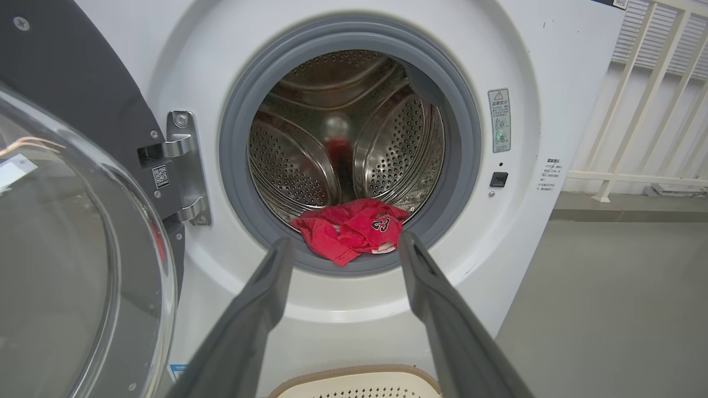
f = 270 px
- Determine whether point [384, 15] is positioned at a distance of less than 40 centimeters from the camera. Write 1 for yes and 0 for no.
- 1
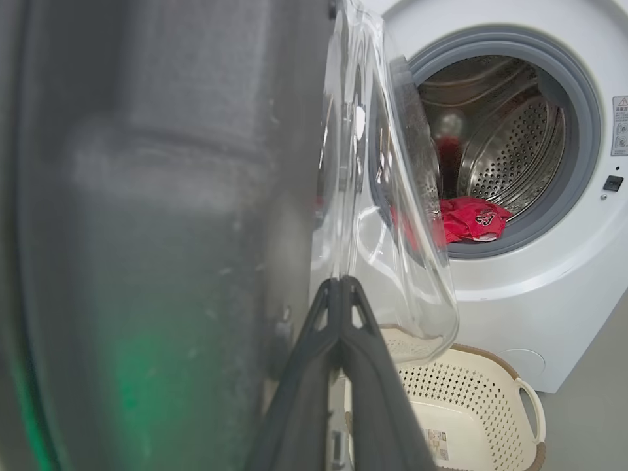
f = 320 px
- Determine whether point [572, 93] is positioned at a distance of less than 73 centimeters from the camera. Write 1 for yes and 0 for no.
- 1
